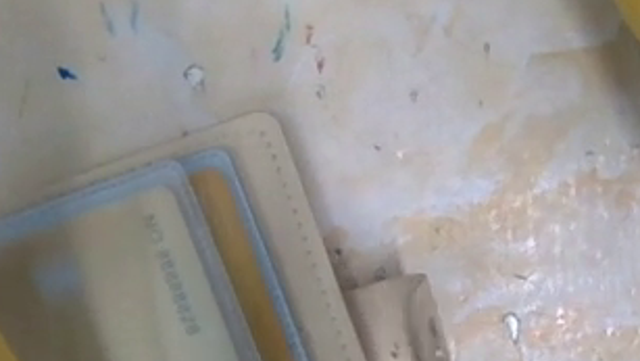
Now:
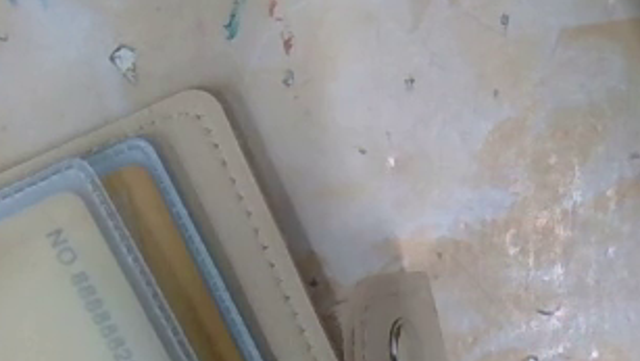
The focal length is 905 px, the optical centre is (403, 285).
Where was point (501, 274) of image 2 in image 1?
[486, 246]
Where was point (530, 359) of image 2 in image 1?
[509, 315]
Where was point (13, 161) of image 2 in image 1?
[106, 154]
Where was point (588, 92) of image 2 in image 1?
[552, 104]
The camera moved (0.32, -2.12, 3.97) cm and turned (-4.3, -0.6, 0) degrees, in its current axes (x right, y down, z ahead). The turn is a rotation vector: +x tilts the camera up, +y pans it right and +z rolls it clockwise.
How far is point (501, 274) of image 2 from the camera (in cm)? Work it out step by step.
Match in image 1: (486, 246)
Lens distortion: small
Corrected for the turn = (486, 246) rotated by (4.3, 0.6, 0) degrees = (496, 178)
Shift in y = 178 - 274 = -96 px
Pixels from centre = 178 - 285 = -107 px
Depth = (focal length · move down - pixels from centre · move ahead) / shift = (905 · (-2.12) - (-107) · 3.97) / (-96) = (-1918.6 - (-424.79)) / (-96) = -1493.81 / (-96) = 15.6 cm
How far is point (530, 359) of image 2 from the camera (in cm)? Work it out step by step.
Match in image 1: (509, 315)
Lens distortion: small
Corrected for the turn = (509, 315) rotated by (4.3, 0.6, 0) degrees = (519, 247)
Shift in y = 247 - 359 = -112 px
Pixels from centre = 247 - 285 = -38 px
Depth = (focal length · move down - pixels from centre · move ahead) / shift = (905 · (-2.12) - (-38) · 3.97) / (-112) = (-1918.6 - (-150.86)) / (-112) = -1767.74 / (-112) = 15.8 cm
